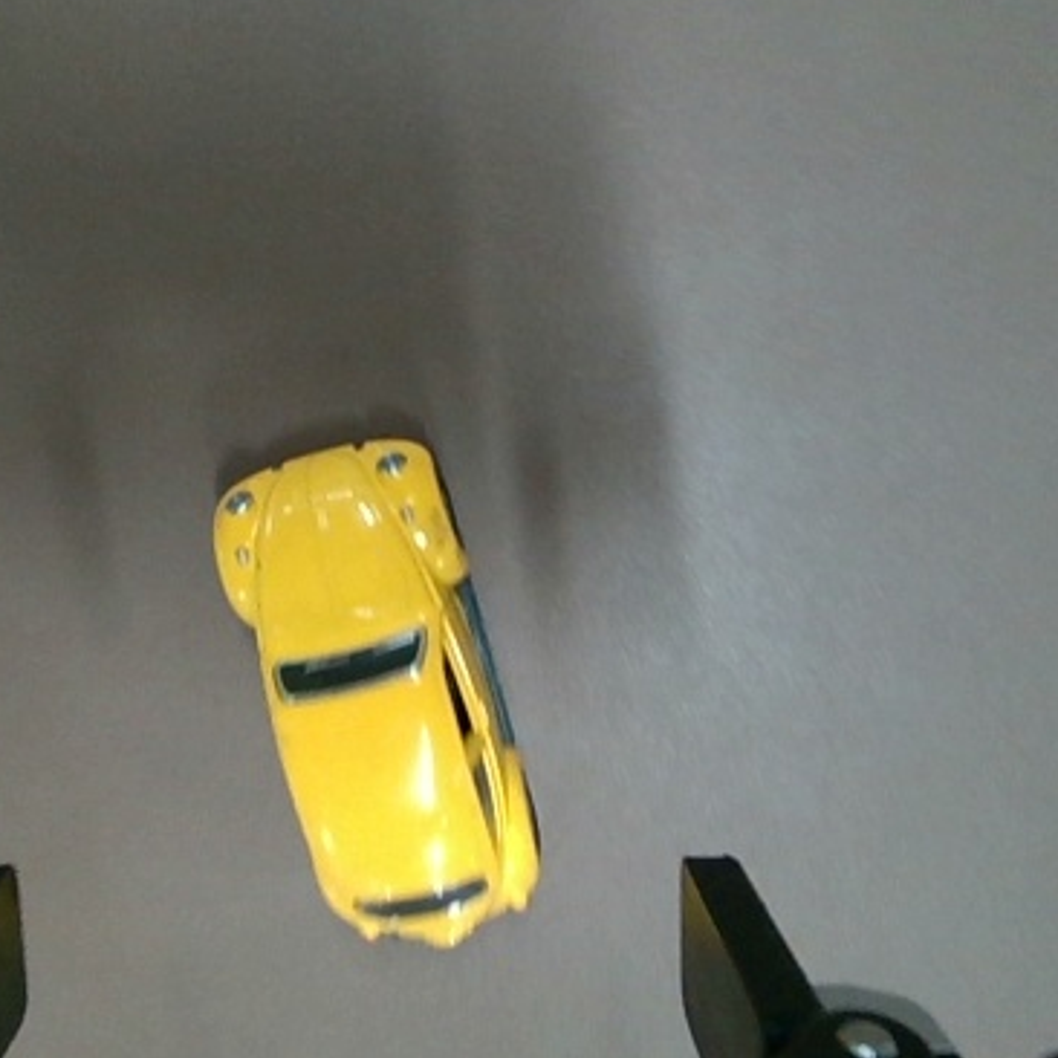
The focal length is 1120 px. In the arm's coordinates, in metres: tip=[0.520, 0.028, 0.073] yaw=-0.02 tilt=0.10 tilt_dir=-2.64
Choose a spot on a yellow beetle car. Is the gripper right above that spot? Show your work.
Yellow beetle car: pixel (380, 686)
Spot straight below the gripper: (381, 776)
Error right in the picture ≈ 0.001 m
Error up in the picture ≈ 0.017 m
Picture right, in the arm's axes = (cos(yaw), sin(yaw)) = (cos(-0.02), sin(-0.02)) = (1.000, -0.020)
Picture up, in the arm's axes = (-sin(yaw), cos(yaw)) = (0.020, 1.000)
Move = error right · picture right + error up · picture up = 0.001 · (1.000, -0.020) + 0.017 · (0.020, 1.000) = (0.001, 0.017) m
New position = tip + move = (0.520, 0.028) + (0.001, 0.017) = (0.521, 0.045) m
Length of the move = √(0.001² + 0.017²) = 0.017 m
Lined up (within 0.02 m)? 0.017 < 0.02, so yes
